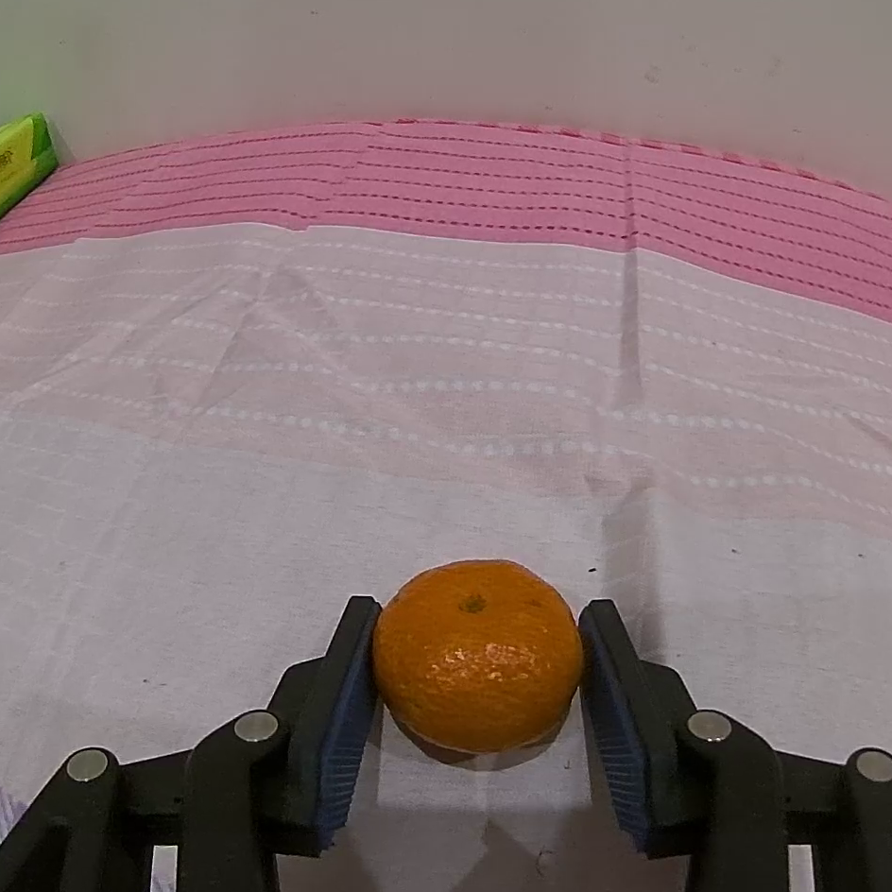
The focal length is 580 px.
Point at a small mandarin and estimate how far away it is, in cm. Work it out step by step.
Pixel: (474, 644)
Edges: (373, 656), (582, 656)
Size in pixels = 582 - 373 = 209 px
Physical size: about 3.6 cm
Depth = focal length * physical size / size in pixels = 580 * 3.6 / 209 = 10.0 cm
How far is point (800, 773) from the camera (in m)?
0.067
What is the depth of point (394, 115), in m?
0.324
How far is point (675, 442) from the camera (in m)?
0.159
